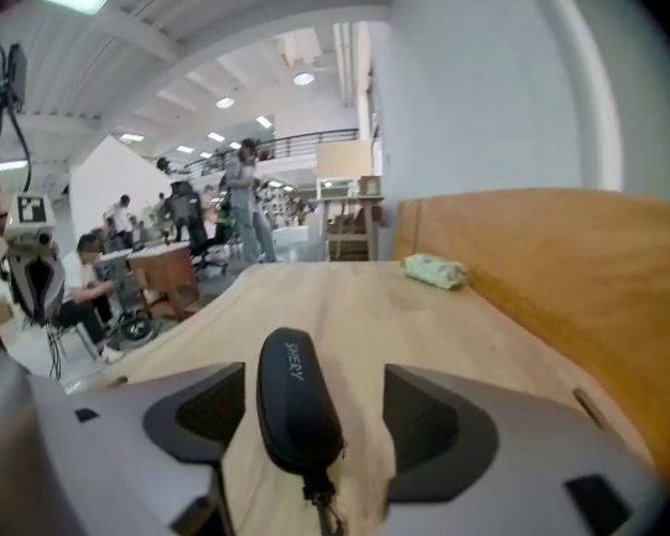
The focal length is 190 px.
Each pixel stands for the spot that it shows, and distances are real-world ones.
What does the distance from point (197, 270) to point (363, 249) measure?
2.077 meters

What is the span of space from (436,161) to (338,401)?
1.063 m

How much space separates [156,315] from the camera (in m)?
1.394

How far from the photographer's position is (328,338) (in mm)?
313

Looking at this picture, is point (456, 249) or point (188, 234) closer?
point (456, 249)

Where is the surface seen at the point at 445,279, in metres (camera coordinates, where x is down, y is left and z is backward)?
(0.027, -0.286, -0.457)

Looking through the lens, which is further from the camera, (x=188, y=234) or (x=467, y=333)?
(x=188, y=234)

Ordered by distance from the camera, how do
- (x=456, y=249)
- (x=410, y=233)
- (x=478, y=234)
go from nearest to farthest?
1. (x=478, y=234)
2. (x=456, y=249)
3. (x=410, y=233)

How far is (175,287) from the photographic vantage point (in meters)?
1.343

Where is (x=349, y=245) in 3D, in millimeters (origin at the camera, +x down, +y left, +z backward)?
(-287, -193, -2412)

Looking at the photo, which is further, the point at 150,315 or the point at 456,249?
the point at 150,315

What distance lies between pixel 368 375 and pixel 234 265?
101.13 inches

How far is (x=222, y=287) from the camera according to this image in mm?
1767

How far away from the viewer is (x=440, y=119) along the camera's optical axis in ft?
2.371

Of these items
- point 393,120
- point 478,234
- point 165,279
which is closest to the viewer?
point 478,234

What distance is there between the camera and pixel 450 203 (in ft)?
2.105

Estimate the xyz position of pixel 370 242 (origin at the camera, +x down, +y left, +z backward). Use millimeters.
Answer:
(-202, -280, -1451)

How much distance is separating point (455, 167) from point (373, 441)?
2.961ft

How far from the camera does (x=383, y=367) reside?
0.818 feet

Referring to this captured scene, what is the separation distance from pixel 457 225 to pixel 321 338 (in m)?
0.591

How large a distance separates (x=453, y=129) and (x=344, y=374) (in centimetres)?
95.8

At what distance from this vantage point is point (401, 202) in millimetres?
1177

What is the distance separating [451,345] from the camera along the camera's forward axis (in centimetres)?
27.7
